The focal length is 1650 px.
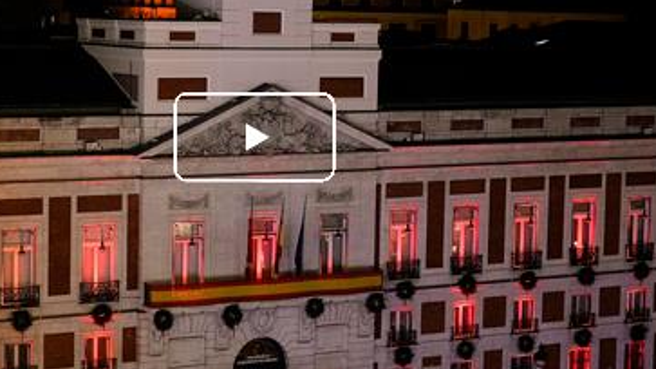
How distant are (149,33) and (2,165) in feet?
21.2

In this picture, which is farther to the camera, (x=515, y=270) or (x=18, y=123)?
(x=515, y=270)

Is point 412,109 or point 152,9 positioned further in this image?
point 152,9

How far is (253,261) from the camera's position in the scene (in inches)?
2131

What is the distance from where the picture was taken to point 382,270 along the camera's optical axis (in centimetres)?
5599

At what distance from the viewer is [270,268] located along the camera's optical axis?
5427 cm

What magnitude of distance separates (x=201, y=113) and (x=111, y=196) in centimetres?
402

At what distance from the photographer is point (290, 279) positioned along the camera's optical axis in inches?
2119

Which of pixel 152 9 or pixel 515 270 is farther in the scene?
pixel 152 9

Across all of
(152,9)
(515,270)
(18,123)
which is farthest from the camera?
(152,9)

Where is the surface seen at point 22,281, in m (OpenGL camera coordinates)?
(-9.43, -2.99, -50.63)

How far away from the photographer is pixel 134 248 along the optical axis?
5239 cm

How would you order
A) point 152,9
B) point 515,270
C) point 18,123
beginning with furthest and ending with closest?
point 152,9 → point 515,270 → point 18,123

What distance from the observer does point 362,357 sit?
55.7 m

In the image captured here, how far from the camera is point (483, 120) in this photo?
57732 millimetres

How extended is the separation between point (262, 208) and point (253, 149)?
6.63 ft

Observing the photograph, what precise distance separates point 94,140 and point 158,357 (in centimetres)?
720

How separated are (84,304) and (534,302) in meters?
16.8

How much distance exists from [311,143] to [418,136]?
4.32 metres

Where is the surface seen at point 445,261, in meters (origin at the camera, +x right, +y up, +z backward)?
(4.06, -2.66, -57.47)

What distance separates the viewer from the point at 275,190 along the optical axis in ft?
177

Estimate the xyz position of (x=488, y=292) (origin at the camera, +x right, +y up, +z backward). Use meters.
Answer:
(5.62, -3.76, -58.23)

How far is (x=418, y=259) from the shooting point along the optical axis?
56.9 metres
